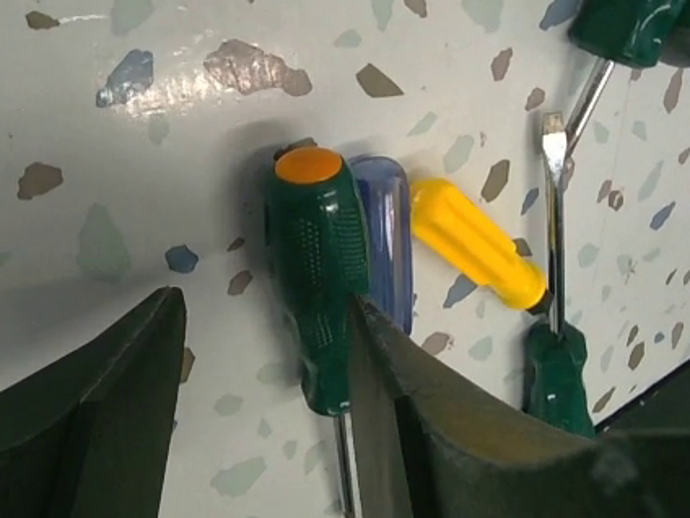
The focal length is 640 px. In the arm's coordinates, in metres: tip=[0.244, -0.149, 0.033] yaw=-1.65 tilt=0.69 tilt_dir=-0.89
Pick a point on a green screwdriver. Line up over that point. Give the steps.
Green screwdriver: pixel (321, 267)
Where the gripper would land: (213, 255)
Offset right in the picture ≈ 0.019 m
Offset up in the picture ≈ 0.003 m
Picture right, in the arm's axes = (cos(yaw), sin(yaw)) = (cos(-1.65), sin(-1.65)) = (-0.079, -0.997)
Picture up, in the arm's axes = (-sin(yaw), cos(yaw)) = (0.997, -0.079)
Move = offset right × picture right + offset up × picture up = 0.019 × (-0.079, -0.997) + 0.003 × (0.997, -0.079) = (0.001, -0.019) m
New position = tip + move = (0.244, -0.149) + (0.001, -0.019) = (0.245, -0.168) m
Length of the move = √(0.001² + (-0.019)²) = 0.019 m
Lined up already (within 0.02 m)? 0.019 < 0.02, so yes
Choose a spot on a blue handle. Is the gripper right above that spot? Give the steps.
Blue handle: pixel (384, 230)
Where the gripper would land: (213, 255)
Offset right in the picture ≈ 0.044 m
Offset up in the picture ≈ 0.004 m
Picture right, in the arm's axes = (cos(yaw), sin(yaw)) = (cos(-1.65), sin(-1.65)) = (-0.079, -0.997)
Picture up, in the arm's axes = (-sin(yaw), cos(yaw)) = (0.997, -0.079)
Move = offset right × picture right + offset up × picture up = 0.044 × (-0.079, -0.997) + 0.004 × (0.997, -0.079) = (0.001, -0.044) m
New position = tip + move = (0.244, -0.149) + (0.001, -0.044) = (0.245, -0.193) m
Length of the move = √(0.001² + (-0.044)²) = 0.044 m
Lined up (within 0.02 m)? 0.044 ≥ 0.02, so no
